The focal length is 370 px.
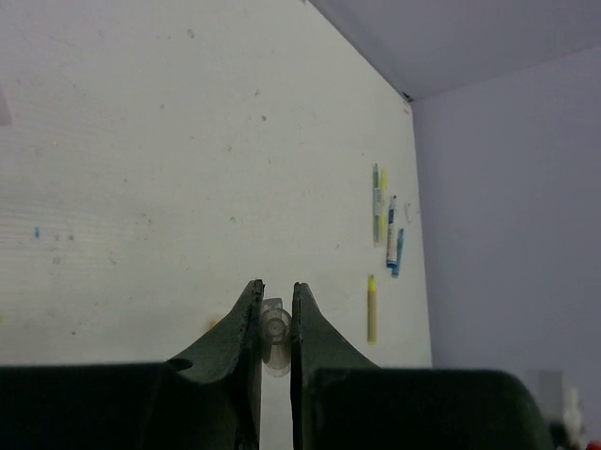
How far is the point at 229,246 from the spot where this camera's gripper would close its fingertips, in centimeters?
19.9

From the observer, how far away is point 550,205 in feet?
2.376

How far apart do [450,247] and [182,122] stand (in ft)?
2.257

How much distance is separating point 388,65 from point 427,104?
0.654 ft

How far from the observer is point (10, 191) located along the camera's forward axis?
0.203m

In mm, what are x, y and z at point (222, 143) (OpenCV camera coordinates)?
(-79, -78, 342)

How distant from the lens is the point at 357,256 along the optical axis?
0.545 metres

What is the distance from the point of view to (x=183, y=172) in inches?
11.90

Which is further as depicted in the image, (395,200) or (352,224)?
(395,200)

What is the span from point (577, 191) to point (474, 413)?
84.8cm

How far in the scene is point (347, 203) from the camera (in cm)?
53.8

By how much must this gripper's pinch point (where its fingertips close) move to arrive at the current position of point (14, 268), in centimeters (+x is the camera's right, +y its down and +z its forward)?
(-15.4, -0.2, 5.3)

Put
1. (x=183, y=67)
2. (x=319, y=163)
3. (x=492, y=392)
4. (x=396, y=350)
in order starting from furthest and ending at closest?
(x=396, y=350), (x=319, y=163), (x=183, y=67), (x=492, y=392)

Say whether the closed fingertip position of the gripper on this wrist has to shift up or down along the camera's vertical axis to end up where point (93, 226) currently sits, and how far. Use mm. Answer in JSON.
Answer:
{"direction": "up", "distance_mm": 25}

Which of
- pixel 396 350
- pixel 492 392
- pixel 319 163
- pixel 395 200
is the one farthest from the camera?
pixel 395 200

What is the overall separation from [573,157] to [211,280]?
746mm

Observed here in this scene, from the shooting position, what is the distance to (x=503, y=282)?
761mm

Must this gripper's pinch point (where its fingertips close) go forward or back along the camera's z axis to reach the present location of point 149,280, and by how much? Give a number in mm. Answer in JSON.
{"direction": "forward", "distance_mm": 119}

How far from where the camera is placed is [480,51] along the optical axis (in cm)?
69.6

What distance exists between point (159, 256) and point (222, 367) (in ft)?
0.746

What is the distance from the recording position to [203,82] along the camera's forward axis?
0.330m

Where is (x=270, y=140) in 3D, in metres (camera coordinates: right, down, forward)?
(-0.039, -0.097, 0.404)

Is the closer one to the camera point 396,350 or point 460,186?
point 396,350

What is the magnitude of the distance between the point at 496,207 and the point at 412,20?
0.420 m

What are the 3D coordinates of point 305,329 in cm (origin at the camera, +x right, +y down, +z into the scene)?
(0.0, 2.6, 9.5)

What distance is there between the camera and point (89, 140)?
0.242 metres

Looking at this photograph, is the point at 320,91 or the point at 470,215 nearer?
the point at 320,91
